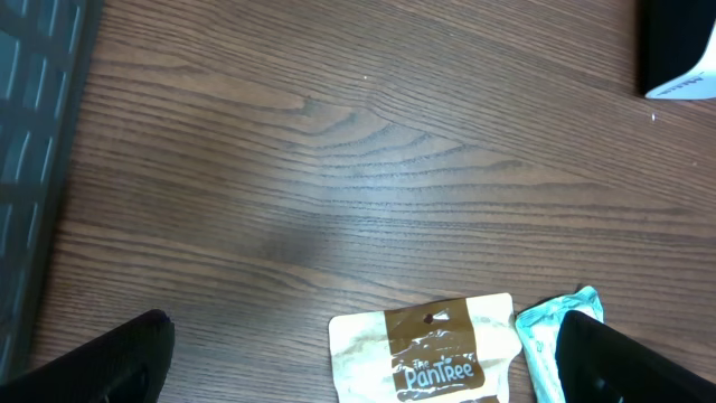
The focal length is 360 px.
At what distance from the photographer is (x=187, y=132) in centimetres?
25.2

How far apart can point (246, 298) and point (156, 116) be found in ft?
0.46

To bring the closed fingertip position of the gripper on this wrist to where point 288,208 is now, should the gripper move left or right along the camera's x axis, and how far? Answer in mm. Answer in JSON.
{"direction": "left", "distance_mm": 51}

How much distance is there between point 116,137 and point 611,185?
401mm

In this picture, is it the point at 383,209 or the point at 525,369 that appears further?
the point at 525,369

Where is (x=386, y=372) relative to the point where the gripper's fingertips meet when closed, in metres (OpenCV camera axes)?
(0.022, 0.093, 0.176)

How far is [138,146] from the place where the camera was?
0.807 feet

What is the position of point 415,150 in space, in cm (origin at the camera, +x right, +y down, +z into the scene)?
(4.5, -4.1, 28.7)

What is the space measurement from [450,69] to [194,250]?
0.24 meters

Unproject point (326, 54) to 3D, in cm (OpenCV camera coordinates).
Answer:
(-2.5, -11.1, 27.1)

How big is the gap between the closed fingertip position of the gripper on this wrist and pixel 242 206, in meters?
0.19

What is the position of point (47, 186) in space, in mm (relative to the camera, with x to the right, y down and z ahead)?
(-177, -9, 204)

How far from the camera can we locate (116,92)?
0.24 meters

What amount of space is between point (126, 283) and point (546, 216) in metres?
0.33

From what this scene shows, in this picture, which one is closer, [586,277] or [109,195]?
[109,195]

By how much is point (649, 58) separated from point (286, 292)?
37.2cm

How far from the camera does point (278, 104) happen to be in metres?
0.27

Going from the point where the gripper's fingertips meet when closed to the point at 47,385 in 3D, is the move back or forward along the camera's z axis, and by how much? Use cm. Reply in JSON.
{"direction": "back", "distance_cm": 3.5}

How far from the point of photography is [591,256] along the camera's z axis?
32.3 cm

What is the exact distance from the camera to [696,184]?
34.6cm

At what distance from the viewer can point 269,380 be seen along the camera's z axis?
266mm

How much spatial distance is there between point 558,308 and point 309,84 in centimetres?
28.0

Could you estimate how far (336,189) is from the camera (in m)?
0.27

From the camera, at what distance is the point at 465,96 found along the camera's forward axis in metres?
0.29

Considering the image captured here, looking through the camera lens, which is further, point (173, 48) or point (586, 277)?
point (586, 277)
